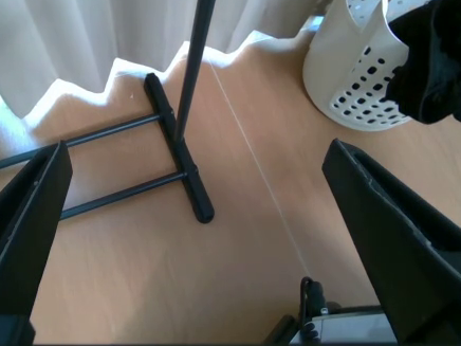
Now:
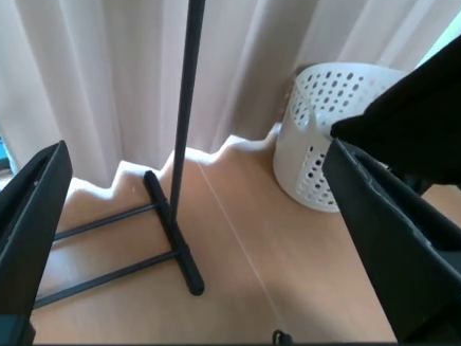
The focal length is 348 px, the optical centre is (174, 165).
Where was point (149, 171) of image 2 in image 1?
[151, 74]
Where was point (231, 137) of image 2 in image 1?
[253, 33]
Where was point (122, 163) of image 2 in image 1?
[116, 61]
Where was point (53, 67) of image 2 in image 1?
out of view
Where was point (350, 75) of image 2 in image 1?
out of view
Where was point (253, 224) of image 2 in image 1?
[274, 143]
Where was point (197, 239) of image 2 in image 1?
[207, 159]
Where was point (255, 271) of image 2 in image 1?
[273, 198]
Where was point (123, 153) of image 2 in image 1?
[118, 51]
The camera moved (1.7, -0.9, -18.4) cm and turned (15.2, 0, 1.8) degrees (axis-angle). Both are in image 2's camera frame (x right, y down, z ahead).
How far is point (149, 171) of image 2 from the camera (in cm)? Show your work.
In image 1: (151, 74)
Lens distortion: small
Corrected for the turn = (151, 74) rotated by (-15.2, 0, -1.8) degrees = (150, 169)
Disparity in y = 169 - 171 = -2 px, too small to triangulate
Estimated depth ≈ 110.9 cm
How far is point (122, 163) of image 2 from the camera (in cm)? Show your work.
In image 1: (116, 61)
Lens distortion: small
Corrected for the turn = (116, 61) rotated by (-15.2, 0, -1.8) degrees = (117, 158)
Disparity in x = 117 - 122 = -5 px, too small to triangulate
Estimated depth ≈ 113.4 cm
